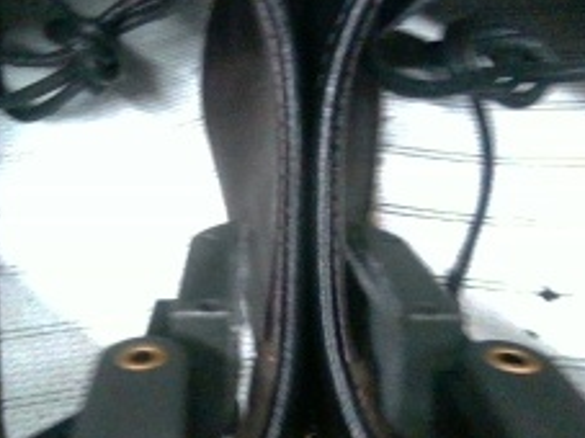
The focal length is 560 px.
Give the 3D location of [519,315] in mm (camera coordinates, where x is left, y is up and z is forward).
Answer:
(-56, -24, 143)

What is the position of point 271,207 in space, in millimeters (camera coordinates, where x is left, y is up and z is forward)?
(3, 2, 82)

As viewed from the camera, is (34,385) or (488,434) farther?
(34,385)

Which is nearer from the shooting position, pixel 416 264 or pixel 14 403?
pixel 416 264

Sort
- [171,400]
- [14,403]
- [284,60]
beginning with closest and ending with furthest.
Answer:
[171,400] < [284,60] < [14,403]

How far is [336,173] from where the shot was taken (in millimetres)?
83

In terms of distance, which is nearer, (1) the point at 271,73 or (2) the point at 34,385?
(1) the point at 271,73

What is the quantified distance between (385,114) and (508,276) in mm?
56

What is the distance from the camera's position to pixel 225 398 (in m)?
0.073

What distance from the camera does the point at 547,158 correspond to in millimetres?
155

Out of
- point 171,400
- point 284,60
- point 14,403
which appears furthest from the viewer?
point 14,403

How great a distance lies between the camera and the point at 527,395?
0.219 feet

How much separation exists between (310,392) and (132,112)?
0.112m

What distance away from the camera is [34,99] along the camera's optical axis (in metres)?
0.157

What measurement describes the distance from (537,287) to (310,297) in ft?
0.282

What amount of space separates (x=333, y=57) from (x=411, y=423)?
0.173ft

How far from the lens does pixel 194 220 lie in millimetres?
159

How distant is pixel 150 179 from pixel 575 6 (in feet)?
0.397

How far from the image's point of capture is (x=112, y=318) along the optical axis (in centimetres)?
15.2

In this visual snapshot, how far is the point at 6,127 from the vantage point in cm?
16.1

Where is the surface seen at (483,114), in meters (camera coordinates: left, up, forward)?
(-0.051, 0.028, 0.160)

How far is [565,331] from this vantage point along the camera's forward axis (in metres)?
0.143

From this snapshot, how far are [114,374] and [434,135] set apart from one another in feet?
0.406
